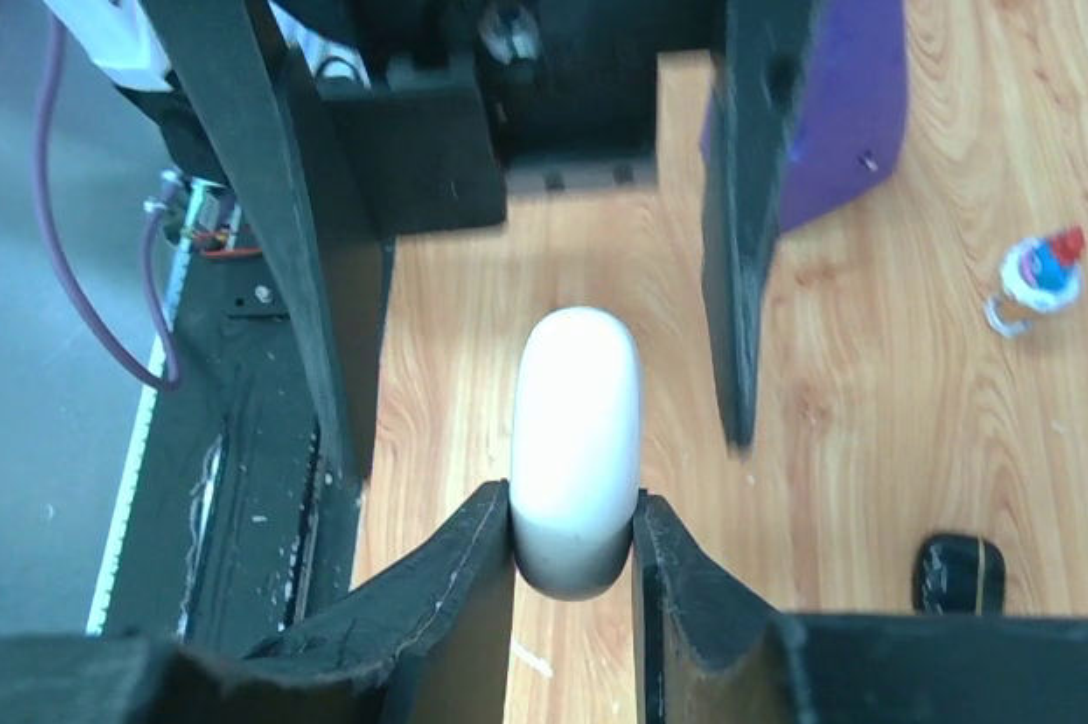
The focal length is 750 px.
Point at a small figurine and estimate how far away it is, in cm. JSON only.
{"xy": [1036, 292], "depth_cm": 39.6}
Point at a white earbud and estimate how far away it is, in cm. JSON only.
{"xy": [578, 392], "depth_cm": 12.4}
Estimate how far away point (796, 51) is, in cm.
15.1
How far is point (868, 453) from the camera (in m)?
0.43
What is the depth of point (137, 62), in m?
0.38
